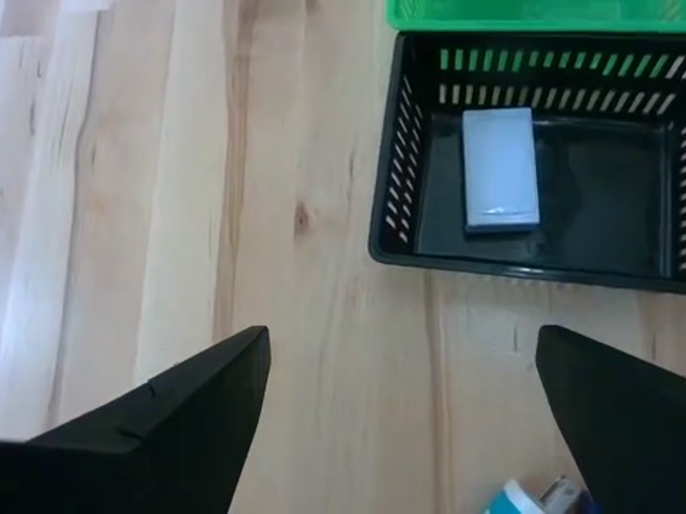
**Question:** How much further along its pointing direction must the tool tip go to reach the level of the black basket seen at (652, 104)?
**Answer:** 0.147m.

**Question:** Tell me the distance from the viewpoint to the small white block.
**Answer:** 0.233m.

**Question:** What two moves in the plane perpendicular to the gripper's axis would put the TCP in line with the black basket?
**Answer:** 0.133m to the right; 0.051m up.

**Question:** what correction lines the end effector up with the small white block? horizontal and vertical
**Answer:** 0.057m to the right; 0.028m up.

